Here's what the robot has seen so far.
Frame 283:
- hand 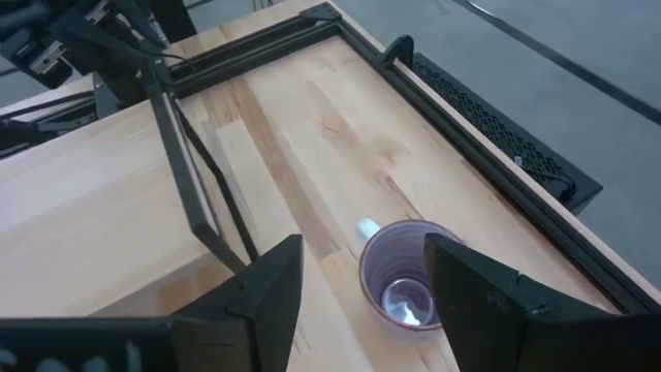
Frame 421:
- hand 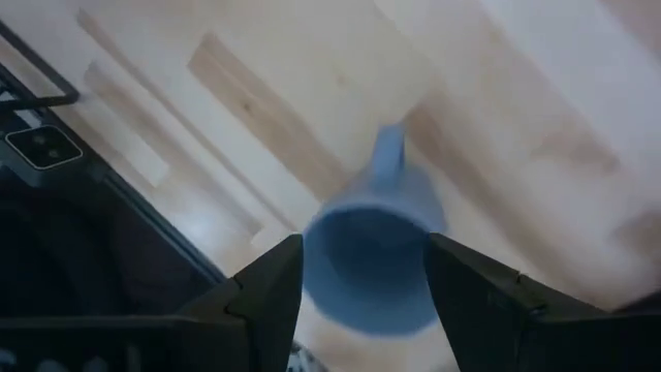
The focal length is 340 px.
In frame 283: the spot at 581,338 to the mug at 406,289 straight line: 30.5 cm
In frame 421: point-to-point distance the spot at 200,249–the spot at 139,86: 16.5 cm
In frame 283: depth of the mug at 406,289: 33.7 cm
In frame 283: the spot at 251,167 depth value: 45.9 cm
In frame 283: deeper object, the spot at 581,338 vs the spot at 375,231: the spot at 375,231
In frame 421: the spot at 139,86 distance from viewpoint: 29.1 cm
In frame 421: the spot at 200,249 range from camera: 34.4 cm
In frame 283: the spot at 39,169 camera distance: 29.2 cm
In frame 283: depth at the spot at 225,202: 43.1 cm
